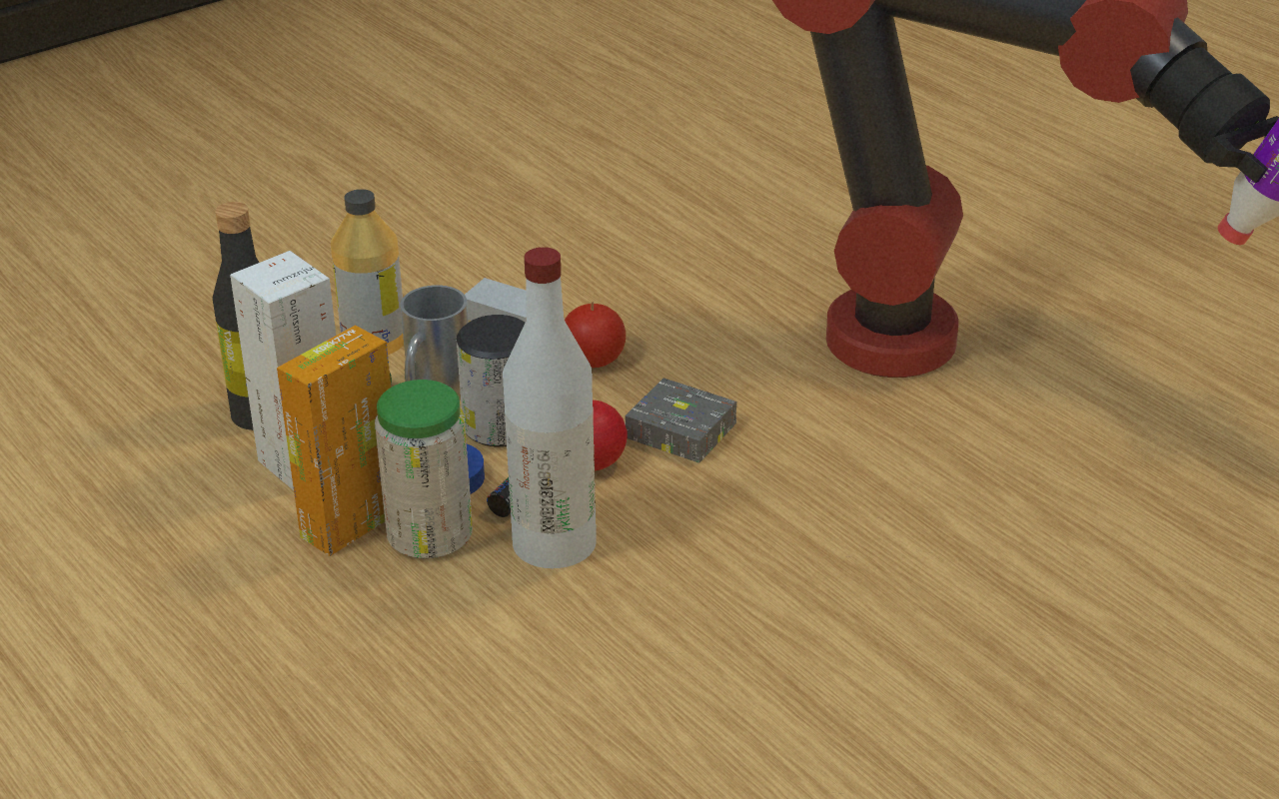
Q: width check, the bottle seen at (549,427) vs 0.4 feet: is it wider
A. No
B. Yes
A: A
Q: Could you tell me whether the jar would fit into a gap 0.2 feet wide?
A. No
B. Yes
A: A
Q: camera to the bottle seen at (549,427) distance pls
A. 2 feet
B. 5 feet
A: B
